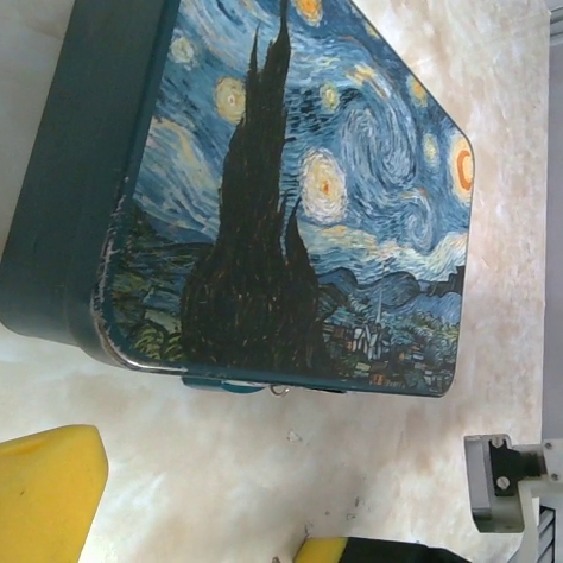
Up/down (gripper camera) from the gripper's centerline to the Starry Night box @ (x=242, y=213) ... Up
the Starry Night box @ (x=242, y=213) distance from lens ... 0.120 metres
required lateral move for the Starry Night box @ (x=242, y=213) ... Left
